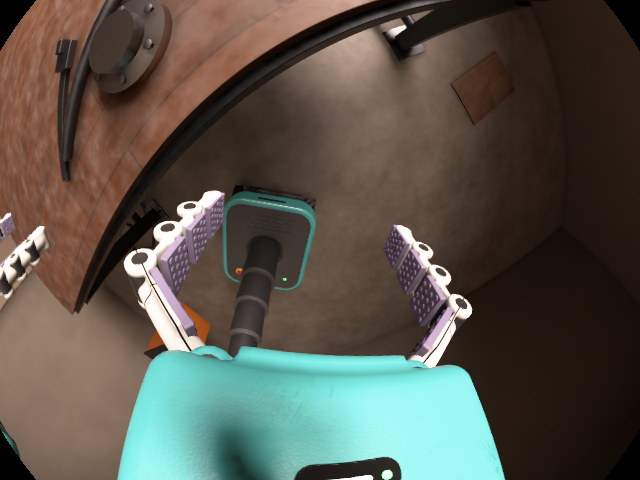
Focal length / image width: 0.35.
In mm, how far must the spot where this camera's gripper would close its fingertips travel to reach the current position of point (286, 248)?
1019

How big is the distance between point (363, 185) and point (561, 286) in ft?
6.99

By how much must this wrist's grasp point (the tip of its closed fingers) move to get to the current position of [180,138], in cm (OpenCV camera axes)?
(-22.2, -15.5, 14.3)

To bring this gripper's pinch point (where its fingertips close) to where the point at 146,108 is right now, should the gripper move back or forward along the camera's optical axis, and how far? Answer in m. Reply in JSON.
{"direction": "forward", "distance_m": 0.077}

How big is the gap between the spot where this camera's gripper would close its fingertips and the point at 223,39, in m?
0.28

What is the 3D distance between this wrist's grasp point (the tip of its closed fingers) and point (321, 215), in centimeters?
118.5

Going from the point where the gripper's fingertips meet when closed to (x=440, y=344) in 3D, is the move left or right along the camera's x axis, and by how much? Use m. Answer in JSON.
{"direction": "right", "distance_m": 0.053}

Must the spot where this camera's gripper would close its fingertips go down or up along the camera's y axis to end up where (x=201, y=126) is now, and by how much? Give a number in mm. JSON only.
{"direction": "up", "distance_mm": 167}

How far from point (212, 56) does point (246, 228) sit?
36.20 inches

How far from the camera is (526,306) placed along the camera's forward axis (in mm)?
1343

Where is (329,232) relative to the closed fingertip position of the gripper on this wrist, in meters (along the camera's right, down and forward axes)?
(0.066, -0.035, 1.244)

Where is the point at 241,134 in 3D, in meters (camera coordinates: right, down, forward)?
(-0.412, -0.554, 1.038)

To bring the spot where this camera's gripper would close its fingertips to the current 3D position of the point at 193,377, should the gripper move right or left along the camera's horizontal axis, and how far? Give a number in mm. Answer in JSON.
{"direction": "left", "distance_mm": 16}

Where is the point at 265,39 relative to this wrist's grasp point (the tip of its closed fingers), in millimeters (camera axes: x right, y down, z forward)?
(-63, -247, 52)

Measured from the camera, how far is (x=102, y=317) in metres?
1.39

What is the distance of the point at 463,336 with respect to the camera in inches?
62.55

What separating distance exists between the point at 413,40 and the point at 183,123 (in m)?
1.04

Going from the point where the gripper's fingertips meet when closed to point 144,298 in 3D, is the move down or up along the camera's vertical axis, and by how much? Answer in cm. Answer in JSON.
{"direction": "down", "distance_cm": 3.3}

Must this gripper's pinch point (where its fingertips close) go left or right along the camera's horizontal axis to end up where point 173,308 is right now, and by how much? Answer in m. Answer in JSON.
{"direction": "left", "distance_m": 0.039}

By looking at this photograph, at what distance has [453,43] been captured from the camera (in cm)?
75.0
